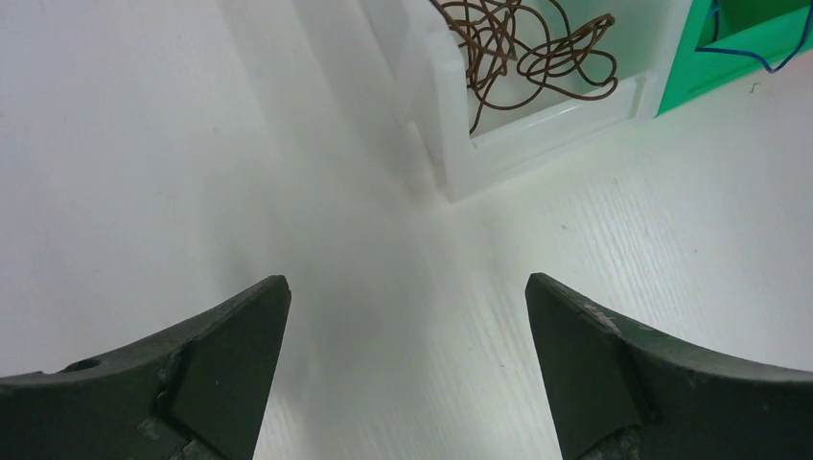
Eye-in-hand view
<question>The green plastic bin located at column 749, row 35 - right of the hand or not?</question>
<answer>Yes</answer>
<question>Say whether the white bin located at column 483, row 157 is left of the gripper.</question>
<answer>No</answer>
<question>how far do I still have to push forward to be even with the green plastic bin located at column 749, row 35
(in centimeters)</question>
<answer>The green plastic bin located at column 749, row 35 is 12.9 centimeters ahead.</answer>
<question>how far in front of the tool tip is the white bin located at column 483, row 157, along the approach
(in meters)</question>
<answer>The white bin located at column 483, row 157 is 0.059 meters ahead.</answer>
